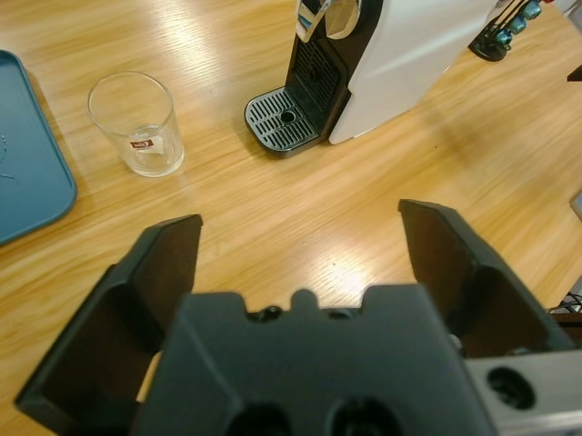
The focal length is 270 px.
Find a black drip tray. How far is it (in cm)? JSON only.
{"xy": [275, 118], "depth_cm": 34.4}
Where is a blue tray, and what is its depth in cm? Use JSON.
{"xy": [37, 183], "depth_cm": 28.2}
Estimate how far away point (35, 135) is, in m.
0.293
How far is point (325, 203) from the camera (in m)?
0.357
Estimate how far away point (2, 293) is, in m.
0.250
